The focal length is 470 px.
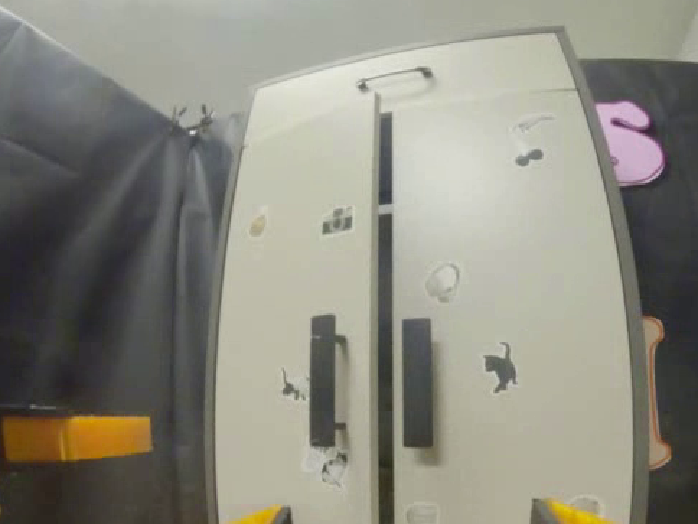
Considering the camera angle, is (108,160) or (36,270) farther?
(108,160)

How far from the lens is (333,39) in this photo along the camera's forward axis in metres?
1.677

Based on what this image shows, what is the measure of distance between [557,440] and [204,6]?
1.825m

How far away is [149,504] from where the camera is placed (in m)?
0.760

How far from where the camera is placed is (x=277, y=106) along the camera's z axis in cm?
60.4

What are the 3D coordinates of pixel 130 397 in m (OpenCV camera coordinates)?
(-0.444, 0.287, 0.811)

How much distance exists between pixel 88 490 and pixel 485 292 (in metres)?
0.831

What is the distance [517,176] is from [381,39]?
5.131ft

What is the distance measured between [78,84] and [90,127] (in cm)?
12.8

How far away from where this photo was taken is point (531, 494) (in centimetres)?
33.0

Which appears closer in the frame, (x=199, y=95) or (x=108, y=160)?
(x=108, y=160)

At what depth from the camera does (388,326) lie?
1.485 ft

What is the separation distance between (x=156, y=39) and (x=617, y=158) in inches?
65.62

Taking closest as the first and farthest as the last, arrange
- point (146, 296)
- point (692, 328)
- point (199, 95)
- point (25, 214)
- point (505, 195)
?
point (505, 195) → point (692, 328) → point (25, 214) → point (146, 296) → point (199, 95)

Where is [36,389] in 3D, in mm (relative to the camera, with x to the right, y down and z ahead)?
(-562, 226, 653)

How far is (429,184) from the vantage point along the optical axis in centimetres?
48.6

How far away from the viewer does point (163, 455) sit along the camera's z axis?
0.795m

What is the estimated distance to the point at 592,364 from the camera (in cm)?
35.5

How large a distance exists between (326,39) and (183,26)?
569 mm

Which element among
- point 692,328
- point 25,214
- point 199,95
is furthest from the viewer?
point 199,95

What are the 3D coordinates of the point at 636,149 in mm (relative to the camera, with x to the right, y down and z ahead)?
(502, -248, 693)

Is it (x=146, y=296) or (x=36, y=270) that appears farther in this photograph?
(x=146, y=296)

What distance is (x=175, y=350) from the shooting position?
2.792 ft
